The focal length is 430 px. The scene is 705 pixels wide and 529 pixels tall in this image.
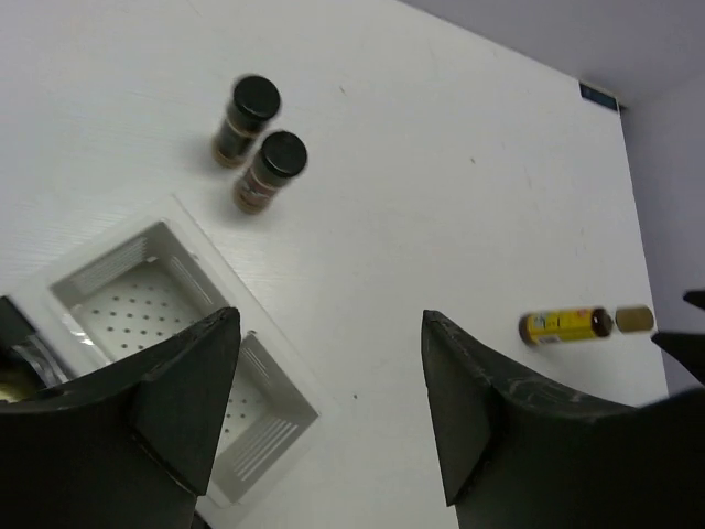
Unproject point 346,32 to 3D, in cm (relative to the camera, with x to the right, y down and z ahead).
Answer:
(0.3, -29.7, 54.1)

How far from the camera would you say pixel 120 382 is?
8.2 centimetres

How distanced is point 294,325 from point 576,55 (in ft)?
2.151

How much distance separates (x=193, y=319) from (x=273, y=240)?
0.384ft

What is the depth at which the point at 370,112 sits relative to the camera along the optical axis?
1.750ft

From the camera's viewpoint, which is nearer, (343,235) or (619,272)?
(343,235)

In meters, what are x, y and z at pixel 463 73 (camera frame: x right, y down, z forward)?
(0.173, -0.284, 0.626)

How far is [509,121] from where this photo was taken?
0.651 meters

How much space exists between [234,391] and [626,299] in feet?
2.112

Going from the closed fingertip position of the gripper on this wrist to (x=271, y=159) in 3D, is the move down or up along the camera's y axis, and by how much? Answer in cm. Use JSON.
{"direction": "up", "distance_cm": 10.3}

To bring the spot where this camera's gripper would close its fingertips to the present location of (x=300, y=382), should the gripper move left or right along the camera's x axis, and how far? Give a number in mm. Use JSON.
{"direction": "left", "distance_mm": 24}

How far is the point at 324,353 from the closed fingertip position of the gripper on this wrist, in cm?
30.3

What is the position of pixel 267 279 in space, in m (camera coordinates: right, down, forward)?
(-0.077, 0.011, 0.432)

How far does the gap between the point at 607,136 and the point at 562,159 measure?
15.5cm

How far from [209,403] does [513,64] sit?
0.739 metres

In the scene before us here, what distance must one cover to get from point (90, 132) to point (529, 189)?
56.4cm

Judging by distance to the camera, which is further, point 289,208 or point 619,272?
point 619,272

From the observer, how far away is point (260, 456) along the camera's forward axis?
0.300 m

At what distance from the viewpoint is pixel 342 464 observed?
0.430 m

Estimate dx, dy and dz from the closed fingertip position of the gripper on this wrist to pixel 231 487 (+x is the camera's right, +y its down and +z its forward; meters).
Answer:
(-0.064, 0.118, 0.116)

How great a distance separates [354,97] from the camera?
52.6cm

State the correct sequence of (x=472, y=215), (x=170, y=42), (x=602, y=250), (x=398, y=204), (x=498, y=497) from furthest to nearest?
1. (x=602, y=250)
2. (x=472, y=215)
3. (x=398, y=204)
4. (x=170, y=42)
5. (x=498, y=497)

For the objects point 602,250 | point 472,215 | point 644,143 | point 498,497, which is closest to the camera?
point 498,497

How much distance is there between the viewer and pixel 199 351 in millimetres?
110

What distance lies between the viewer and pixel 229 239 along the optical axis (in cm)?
42.3

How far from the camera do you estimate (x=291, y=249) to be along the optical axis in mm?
450

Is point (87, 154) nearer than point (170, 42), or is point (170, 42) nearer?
point (87, 154)
